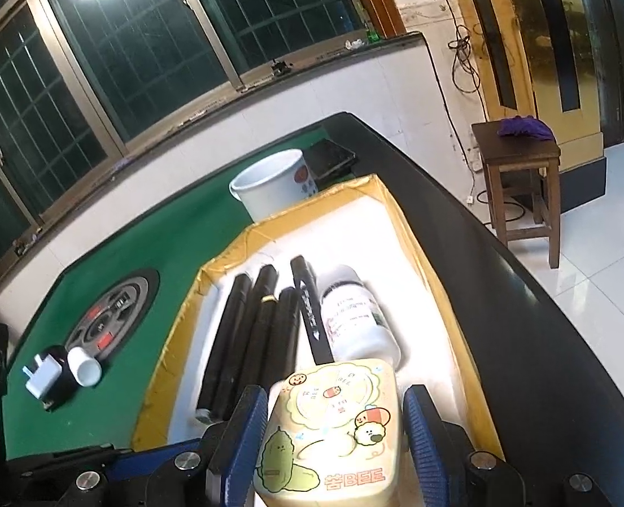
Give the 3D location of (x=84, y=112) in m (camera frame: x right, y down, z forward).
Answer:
(-1.016, -0.676, 1.237)

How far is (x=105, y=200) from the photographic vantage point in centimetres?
134.7

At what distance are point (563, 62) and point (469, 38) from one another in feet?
1.35

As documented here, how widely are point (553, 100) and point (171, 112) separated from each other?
156.0cm

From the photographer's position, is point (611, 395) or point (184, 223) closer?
point (611, 395)

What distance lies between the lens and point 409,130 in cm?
141.0

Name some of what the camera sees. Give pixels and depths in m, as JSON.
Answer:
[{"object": "plug", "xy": [42, 377], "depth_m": 0.279}, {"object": "yellow tin", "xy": [329, 450], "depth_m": 0.093}, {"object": "green counter", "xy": [193, 230], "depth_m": 0.524}, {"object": "tray", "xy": [470, 377], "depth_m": 0.109}]

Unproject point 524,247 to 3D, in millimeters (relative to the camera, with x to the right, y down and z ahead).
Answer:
(842, -53, 1210)

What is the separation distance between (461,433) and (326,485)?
42mm

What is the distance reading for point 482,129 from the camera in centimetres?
110.6

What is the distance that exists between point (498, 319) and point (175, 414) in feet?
0.73

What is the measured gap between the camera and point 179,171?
4.441 feet

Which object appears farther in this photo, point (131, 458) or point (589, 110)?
point (589, 110)

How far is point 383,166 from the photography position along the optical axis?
412 millimetres

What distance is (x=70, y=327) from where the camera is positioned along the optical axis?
0.47 metres

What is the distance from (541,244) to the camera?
1.18 m

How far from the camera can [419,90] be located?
51.99 inches

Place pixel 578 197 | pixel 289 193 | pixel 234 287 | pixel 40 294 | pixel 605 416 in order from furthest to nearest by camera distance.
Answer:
1. pixel 40 294
2. pixel 578 197
3. pixel 289 193
4. pixel 234 287
5. pixel 605 416
